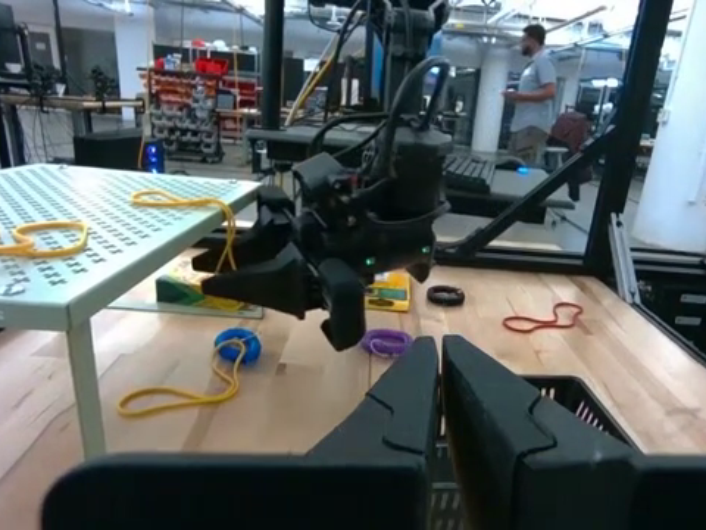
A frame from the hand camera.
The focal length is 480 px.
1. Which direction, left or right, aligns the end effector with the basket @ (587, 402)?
Right, no doubt.
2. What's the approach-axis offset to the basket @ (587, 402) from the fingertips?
Approx. 0.197 metres.
